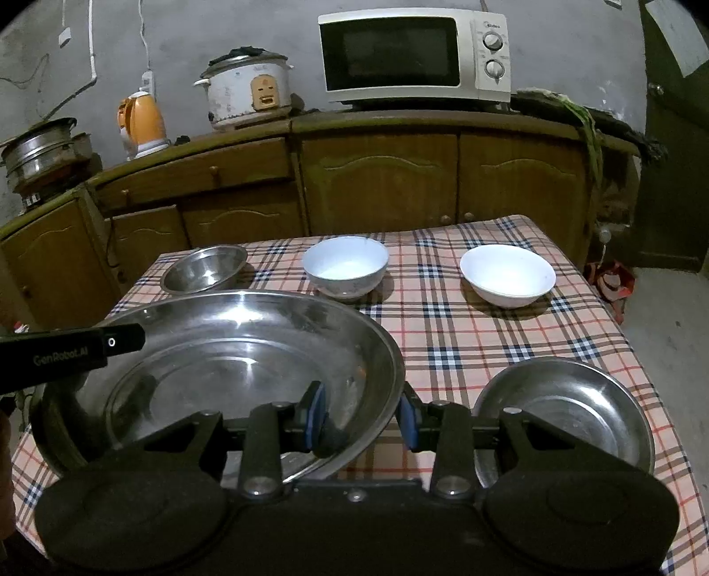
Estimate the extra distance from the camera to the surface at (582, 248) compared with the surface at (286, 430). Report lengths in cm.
About 66.8 centimetres.
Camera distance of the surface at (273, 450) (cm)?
I'd say 6.9 centimetres.
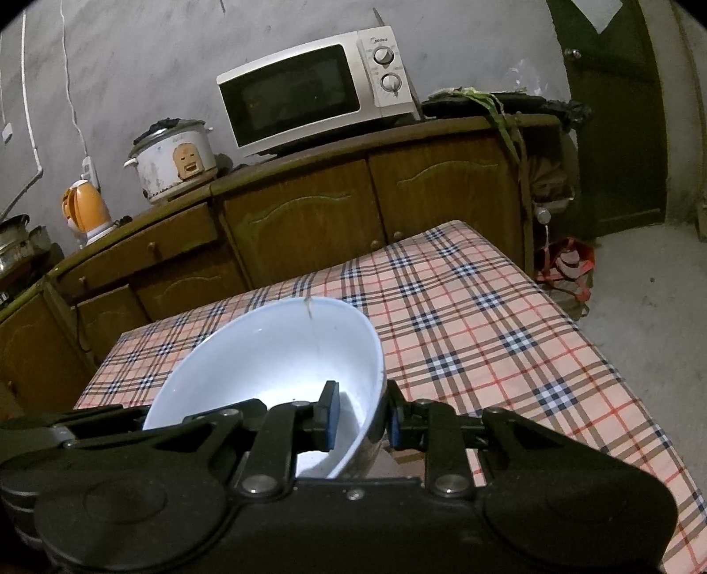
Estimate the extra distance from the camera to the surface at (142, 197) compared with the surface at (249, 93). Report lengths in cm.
About 48.5 centimetres.
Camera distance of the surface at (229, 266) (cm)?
I'd say 83.6 centimetres.
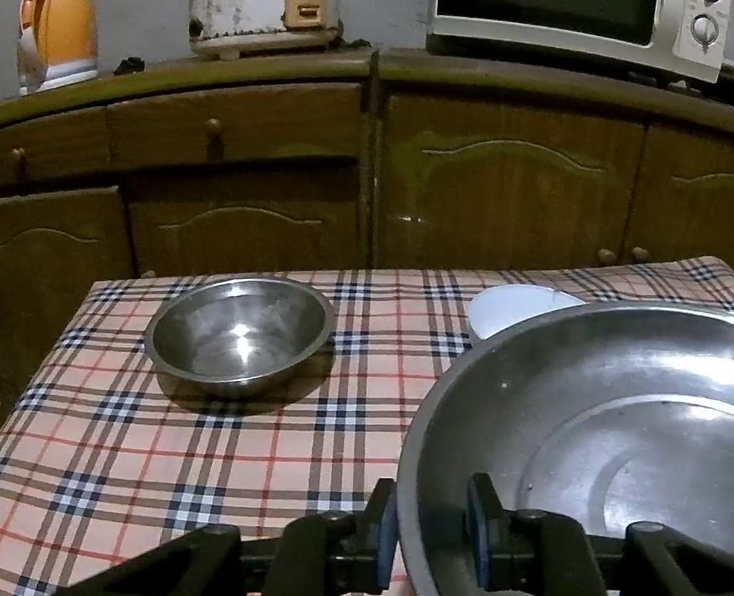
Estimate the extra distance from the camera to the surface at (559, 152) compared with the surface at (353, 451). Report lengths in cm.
About 30.3 centimetres.
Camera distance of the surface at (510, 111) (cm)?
I'd say 67.4 centimetres.
